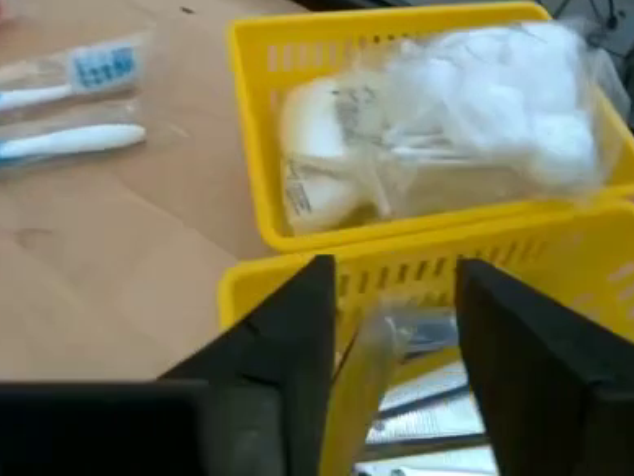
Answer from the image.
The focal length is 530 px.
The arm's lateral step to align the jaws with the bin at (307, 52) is 26 mm left.
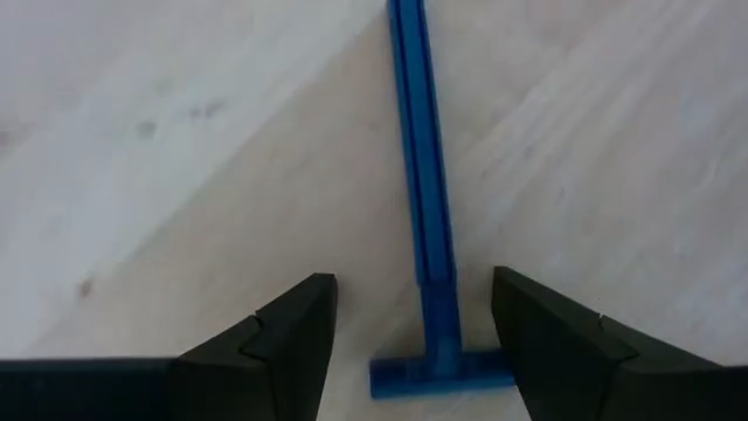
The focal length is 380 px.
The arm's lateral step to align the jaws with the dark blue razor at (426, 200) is 3 mm right.
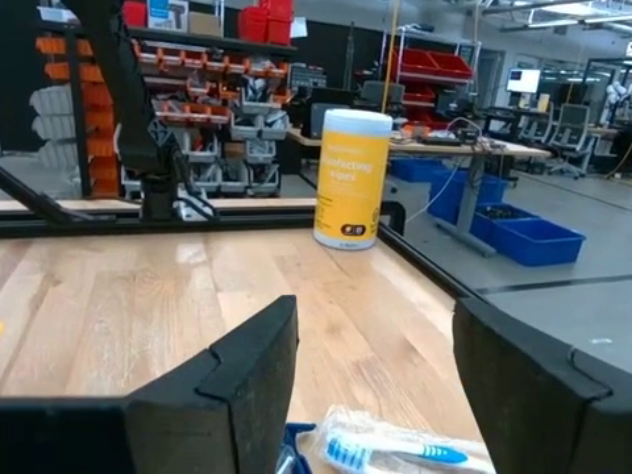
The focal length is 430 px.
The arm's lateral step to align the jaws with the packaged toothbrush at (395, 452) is 37 mm right.
